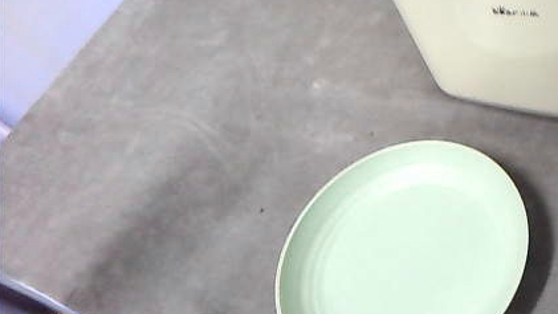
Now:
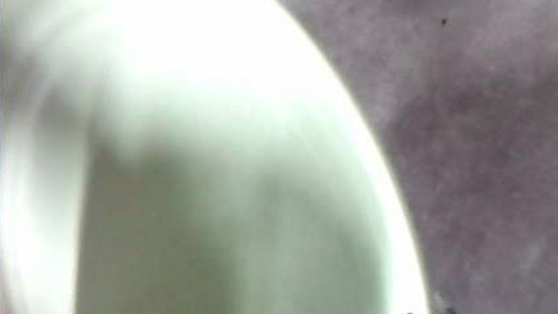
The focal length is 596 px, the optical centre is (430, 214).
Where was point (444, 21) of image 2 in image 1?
[370, 133]
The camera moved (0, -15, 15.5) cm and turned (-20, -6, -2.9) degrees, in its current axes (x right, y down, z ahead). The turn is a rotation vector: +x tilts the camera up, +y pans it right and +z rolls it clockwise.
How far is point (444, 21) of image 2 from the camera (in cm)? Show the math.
Match in image 1: (370, 133)
Lens distortion: small
With the camera's turn undone = (370, 133) rotated by (20, 6, 2.9) degrees = (440, -100)
Shift in y = -100 - 21 = -121 px
Pixels from centre = -100 - 214 = -314 px
Depth = (focal length * move down - pixels from centre * move ahead) / shift = (596 * (-15) - (-314) * 15.5) / (-121) = (-8940 - (-4867)) / (-121) = -4073 / (-121) = 33.7 cm
